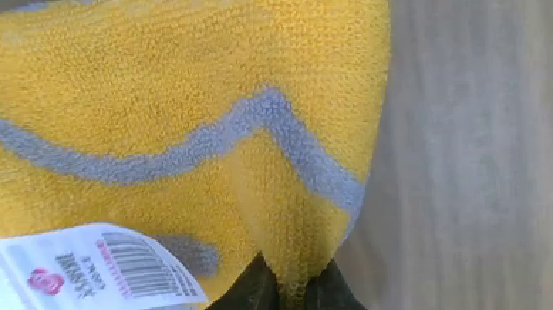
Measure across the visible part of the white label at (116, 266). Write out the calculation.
Physical size ≈ 4.7 cm
Endpoints: (11, 282), (176, 258)
Size in pixels = √((176 − 11)² + (282 − 258)²) = 167 px
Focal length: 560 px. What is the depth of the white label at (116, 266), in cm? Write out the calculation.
Distance from the camera = focal length × physical size / size in pixels = 560 × 4.7 / 167 = 15.8 cm
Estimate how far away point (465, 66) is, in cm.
15.8
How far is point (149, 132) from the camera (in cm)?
13.9
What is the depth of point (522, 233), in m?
0.17
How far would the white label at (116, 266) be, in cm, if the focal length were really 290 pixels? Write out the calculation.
Distance from the camera = focal length × physical size / size in pixels = 290 × 4.7 / 167 = 8.2 cm
